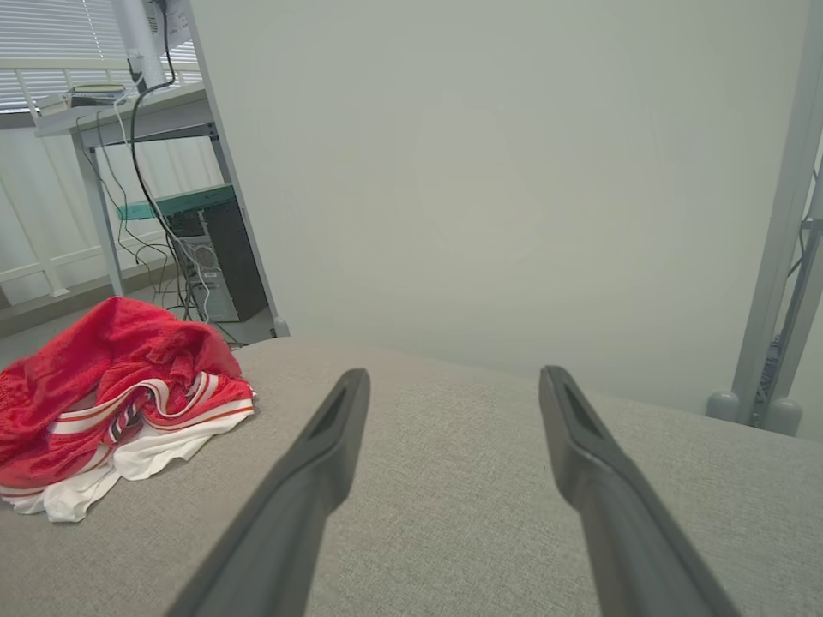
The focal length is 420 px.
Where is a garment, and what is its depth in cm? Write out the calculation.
Position in the image: (138, 369)
Opposite edges: (67, 330), (114, 451)
Span in the image = √((114 − 67)² + (451 − 330)²) = 130 px
Real span ≈ 11.3 cm
Distance from the camera = focal length × real span / span in the image = 420 × 11.3 / 130 = 36.5 cm
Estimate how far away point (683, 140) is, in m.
0.502
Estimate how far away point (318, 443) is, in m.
0.081
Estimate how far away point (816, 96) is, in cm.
42.6
